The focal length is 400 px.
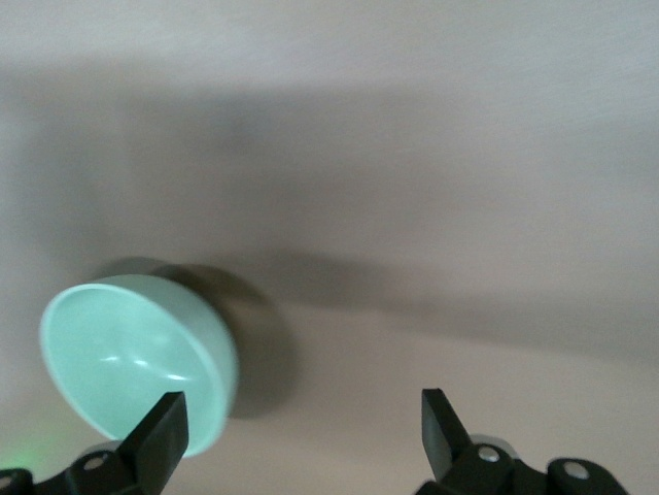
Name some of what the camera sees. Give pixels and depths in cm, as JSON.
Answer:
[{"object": "green bowl", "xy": [134, 361], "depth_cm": 30.7}]

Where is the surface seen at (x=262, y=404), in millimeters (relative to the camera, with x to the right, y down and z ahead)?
(-54, 120, 308)

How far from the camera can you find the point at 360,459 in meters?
0.301

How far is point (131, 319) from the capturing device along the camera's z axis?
0.296m

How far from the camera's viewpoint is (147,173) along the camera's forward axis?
0.255m

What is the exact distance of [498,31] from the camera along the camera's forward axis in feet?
0.580

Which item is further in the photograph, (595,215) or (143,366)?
(143,366)

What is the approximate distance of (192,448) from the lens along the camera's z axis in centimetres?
25.4

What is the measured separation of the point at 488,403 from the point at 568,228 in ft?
0.401

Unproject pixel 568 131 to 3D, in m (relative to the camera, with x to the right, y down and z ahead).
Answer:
(0.110, -0.055, 0.184)

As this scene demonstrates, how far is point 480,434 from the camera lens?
0.262m

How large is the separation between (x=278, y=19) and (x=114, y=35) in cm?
10.1

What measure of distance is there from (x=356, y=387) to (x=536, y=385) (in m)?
0.114

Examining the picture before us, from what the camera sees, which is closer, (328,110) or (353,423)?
(328,110)

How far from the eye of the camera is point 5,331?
36.1cm

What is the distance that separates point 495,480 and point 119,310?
0.278 meters

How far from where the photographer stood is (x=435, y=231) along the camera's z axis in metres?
0.220
